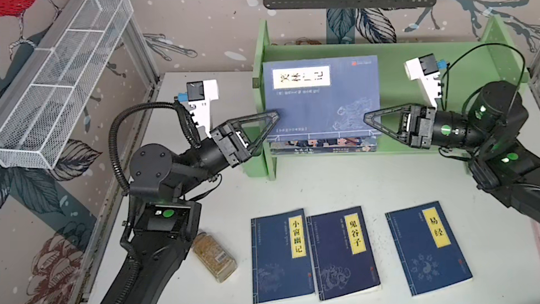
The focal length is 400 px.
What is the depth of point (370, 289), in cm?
81.1
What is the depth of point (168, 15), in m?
1.116
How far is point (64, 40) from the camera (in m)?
0.804
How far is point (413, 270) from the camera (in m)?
0.845
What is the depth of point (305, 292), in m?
0.811
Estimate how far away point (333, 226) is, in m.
0.912
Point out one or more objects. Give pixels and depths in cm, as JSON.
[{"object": "white wire mesh basket", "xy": [60, 86], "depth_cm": 78.2}]
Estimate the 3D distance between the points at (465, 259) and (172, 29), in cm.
95.3
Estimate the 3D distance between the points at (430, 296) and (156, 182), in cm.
59.7
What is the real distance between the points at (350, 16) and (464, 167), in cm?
50.5
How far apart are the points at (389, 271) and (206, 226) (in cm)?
41.8
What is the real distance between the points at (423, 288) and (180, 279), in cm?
50.6
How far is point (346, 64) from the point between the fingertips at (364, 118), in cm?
9.3
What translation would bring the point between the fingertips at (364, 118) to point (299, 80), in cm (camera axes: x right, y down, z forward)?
-10.5, -6.3, 0.2
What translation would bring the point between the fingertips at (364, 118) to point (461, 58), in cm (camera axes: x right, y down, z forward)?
14.7, -9.4, -2.7
